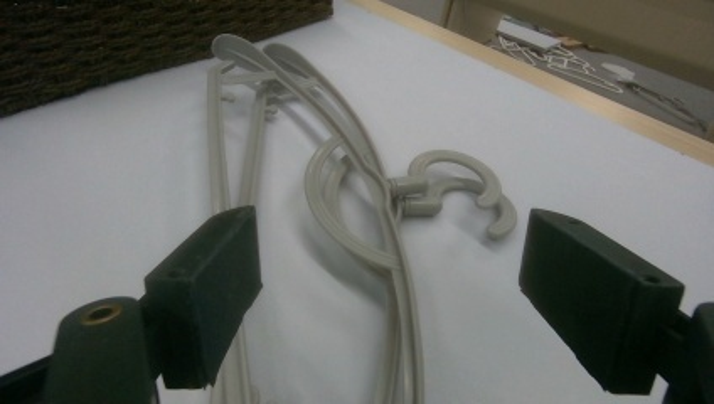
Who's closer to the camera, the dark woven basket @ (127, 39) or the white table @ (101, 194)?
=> The white table
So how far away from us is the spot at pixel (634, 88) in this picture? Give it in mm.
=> 1819 millimeters
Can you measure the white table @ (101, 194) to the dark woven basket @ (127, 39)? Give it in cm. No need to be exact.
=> 16 centimeters
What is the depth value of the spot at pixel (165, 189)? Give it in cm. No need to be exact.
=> 25 centimeters
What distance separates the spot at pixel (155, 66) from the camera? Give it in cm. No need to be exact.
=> 35 centimeters
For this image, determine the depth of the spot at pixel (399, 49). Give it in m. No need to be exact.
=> 0.43 meters
